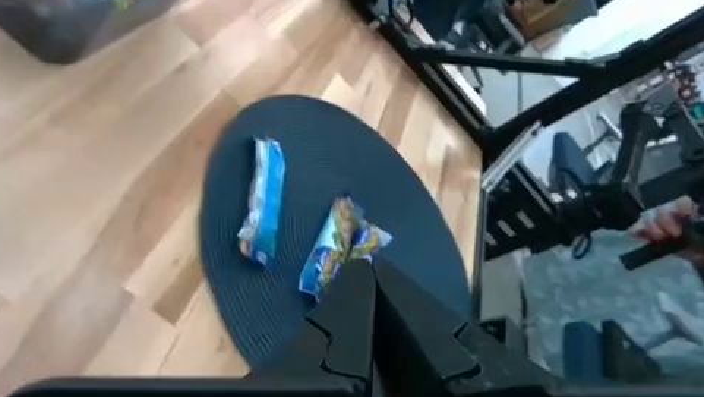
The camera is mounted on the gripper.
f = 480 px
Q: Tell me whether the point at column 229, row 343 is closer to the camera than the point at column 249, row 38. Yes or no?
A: yes
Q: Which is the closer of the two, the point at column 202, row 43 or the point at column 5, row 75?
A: The nearer to the camera, of the point at column 202, row 43 and the point at column 5, row 75, is the point at column 5, row 75.
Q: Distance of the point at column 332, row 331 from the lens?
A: The z-distance from the camera to the point at column 332, row 331 is 6.9 cm.
